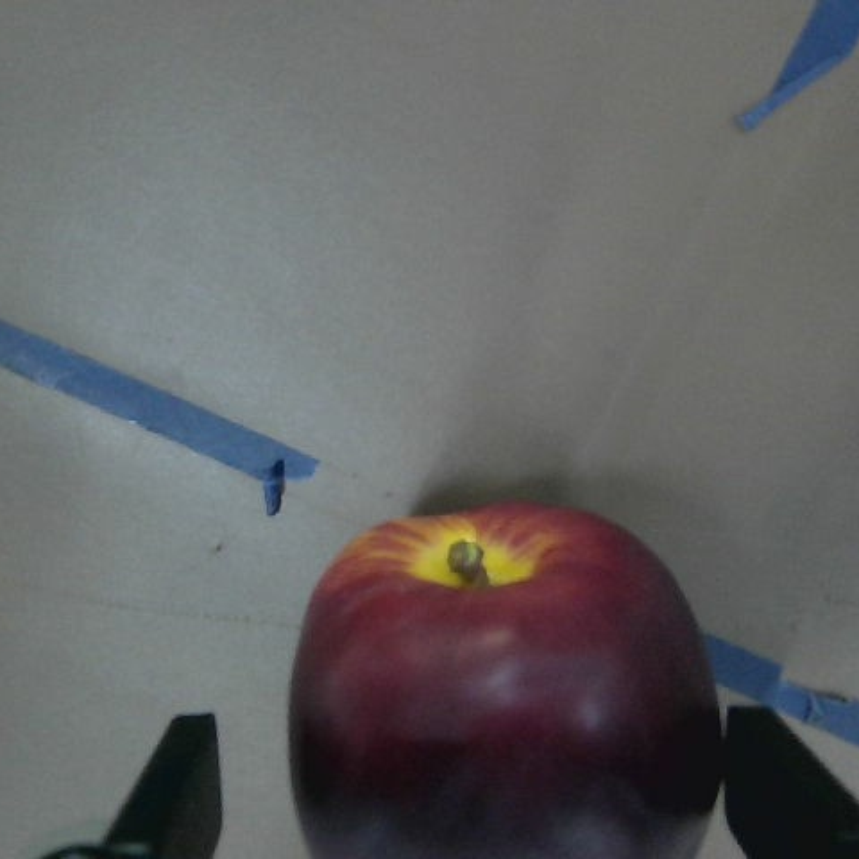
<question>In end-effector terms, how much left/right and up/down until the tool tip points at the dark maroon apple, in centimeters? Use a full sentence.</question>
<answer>Aiming the tool tip at the dark maroon apple without moving forward requires 0.3 cm to the right and 2.2 cm up.</answer>
